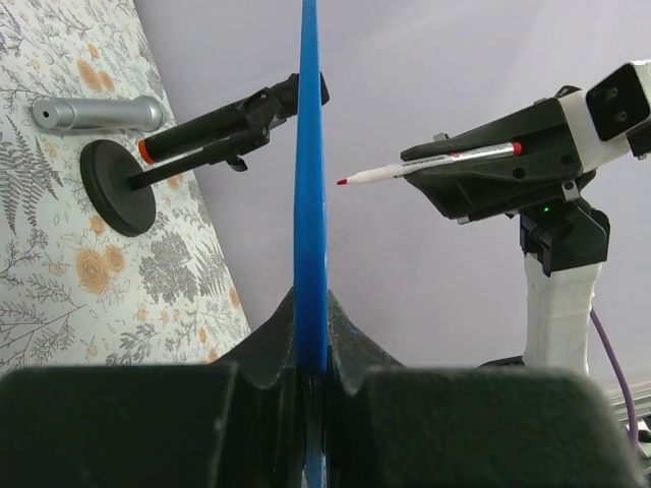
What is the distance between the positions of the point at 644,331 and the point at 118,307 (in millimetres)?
950

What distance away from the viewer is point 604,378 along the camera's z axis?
31.23 inches

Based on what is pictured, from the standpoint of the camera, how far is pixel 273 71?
758 millimetres

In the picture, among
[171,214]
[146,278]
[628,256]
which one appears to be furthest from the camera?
[628,256]

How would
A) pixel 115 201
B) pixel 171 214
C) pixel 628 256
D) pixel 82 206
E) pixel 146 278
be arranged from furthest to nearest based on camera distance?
pixel 628 256, pixel 171 214, pixel 146 278, pixel 115 201, pixel 82 206

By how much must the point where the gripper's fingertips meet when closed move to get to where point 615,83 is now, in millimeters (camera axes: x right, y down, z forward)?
(204, -129, 118)

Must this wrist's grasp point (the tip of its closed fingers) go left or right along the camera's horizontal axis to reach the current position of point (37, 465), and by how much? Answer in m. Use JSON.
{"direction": "left", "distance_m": 0.019}

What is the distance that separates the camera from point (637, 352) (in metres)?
0.799

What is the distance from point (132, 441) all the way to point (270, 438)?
27 mm

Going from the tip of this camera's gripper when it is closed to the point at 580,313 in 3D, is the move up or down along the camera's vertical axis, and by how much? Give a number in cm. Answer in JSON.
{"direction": "down", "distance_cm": 5.5}

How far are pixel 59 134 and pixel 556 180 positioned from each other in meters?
0.448

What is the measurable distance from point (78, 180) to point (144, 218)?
0.297 feet

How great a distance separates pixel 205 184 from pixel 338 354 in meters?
0.745

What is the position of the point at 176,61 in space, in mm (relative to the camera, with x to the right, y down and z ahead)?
(-273, -361, 767)

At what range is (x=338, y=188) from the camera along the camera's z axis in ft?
2.534

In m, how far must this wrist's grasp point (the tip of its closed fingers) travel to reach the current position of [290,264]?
0.643

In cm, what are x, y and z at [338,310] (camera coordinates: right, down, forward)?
(0.6, 1.8, 11.5)

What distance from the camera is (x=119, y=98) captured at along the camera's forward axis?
54.6 centimetres

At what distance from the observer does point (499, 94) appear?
73.3 cm

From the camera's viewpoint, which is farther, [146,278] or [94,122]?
[146,278]

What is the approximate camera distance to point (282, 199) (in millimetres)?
779

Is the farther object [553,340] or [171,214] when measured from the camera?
[171,214]

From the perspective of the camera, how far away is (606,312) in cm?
78.9

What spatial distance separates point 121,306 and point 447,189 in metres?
0.332

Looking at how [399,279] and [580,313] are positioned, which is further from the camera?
[399,279]

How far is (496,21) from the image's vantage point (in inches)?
28.14

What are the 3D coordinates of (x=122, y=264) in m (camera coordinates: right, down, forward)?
(-0.211, 0.018, 0.429)
